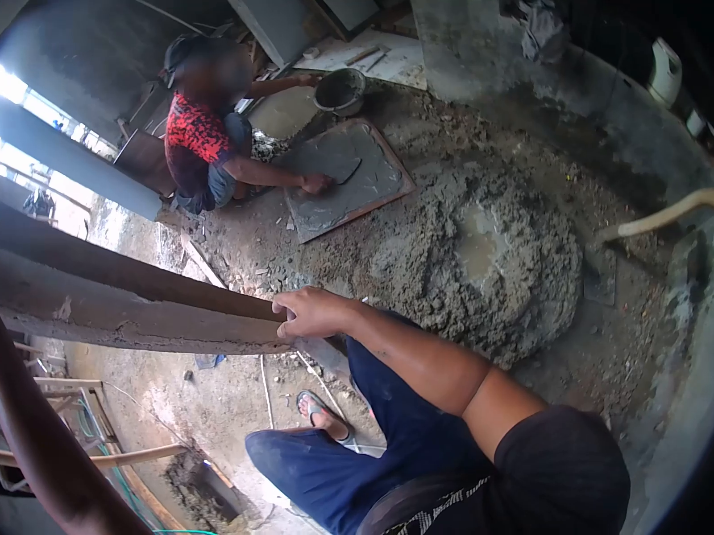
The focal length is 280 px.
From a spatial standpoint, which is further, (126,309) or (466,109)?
(466,109)

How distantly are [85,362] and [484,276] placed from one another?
304.8cm

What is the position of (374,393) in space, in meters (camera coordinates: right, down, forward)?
(0.031, 0.204, 0.413)

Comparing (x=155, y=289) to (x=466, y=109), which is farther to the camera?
(x=466, y=109)

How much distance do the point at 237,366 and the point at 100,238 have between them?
244.3cm

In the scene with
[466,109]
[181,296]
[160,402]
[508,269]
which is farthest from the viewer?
[160,402]

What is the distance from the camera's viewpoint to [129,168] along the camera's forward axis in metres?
1.07

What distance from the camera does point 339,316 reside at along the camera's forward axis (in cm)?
36.4

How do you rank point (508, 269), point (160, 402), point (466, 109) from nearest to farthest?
1. point (508, 269)
2. point (466, 109)
3. point (160, 402)

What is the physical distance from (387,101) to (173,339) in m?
1.31

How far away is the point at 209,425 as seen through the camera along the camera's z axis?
3.575ft

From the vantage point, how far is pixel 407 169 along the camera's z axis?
1.04 metres

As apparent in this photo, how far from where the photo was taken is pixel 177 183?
0.94m

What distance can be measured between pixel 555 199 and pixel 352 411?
1.15 meters

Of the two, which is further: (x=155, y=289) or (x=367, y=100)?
(x=367, y=100)

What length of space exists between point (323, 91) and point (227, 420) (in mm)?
1650

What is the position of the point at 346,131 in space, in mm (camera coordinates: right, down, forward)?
(-37, -626, 1159)

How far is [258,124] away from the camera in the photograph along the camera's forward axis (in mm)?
1321

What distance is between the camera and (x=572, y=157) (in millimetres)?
834

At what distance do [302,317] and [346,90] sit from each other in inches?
48.52

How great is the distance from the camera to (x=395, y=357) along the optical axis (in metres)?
0.35

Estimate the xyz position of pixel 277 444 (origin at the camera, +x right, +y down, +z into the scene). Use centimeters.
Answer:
(-17.1, 41.4, 52.0)

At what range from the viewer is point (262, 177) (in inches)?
34.59
